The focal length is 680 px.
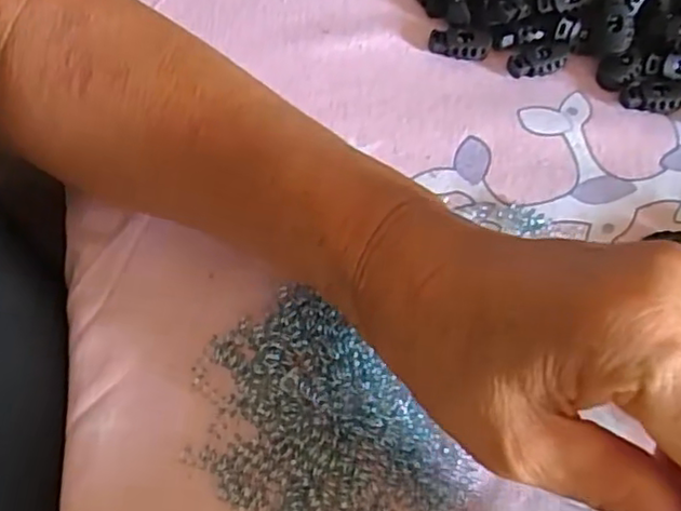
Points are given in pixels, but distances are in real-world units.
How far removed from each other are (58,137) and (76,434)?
115 mm

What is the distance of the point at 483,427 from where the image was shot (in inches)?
7.33

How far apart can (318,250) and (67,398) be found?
0.429ft

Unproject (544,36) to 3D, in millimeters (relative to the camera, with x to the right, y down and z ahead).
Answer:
(97, -104, 331)

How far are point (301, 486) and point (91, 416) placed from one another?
88mm

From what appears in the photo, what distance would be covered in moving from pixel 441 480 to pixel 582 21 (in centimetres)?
22.0

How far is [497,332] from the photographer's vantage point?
176 millimetres

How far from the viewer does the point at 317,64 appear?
33.8 cm

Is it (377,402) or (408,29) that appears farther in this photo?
(408,29)

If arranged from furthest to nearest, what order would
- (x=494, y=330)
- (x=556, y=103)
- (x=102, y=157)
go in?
(x=556, y=103)
(x=102, y=157)
(x=494, y=330)

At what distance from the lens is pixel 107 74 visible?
0.247 m

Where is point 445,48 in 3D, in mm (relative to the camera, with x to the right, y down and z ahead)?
(51, -100, 335)

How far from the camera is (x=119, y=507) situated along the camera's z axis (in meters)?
0.254

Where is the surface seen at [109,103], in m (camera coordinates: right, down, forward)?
(-0.083, -0.054, 0.247)

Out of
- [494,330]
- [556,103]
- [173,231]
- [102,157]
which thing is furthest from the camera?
[556,103]

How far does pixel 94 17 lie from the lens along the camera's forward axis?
25.8 centimetres

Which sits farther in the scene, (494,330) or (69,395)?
(69,395)

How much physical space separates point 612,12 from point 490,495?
22.0cm

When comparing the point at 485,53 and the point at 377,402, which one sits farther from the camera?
the point at 485,53

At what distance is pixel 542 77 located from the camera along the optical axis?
0.331 metres

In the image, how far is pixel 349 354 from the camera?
0.267 m

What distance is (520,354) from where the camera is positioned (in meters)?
0.172

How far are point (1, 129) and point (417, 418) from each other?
0.668 ft
